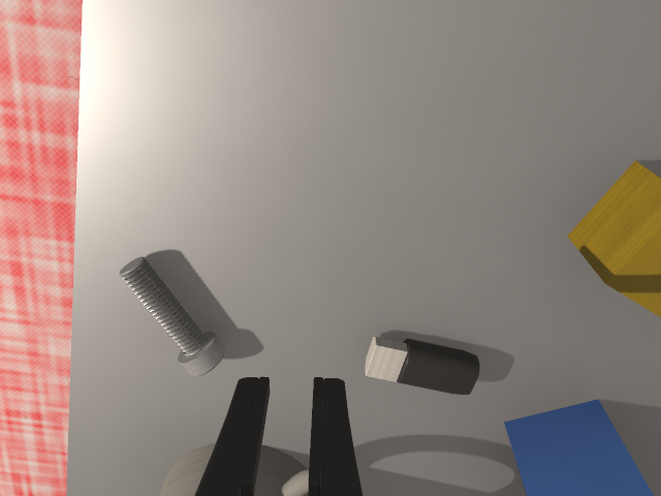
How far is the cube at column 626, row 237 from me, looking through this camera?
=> 19.0 centimetres
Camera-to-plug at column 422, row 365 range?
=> 23.3 centimetres
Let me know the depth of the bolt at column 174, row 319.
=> 22.7 centimetres
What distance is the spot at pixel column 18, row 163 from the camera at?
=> 21.3 centimetres
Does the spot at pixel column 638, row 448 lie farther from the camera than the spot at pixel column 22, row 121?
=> yes
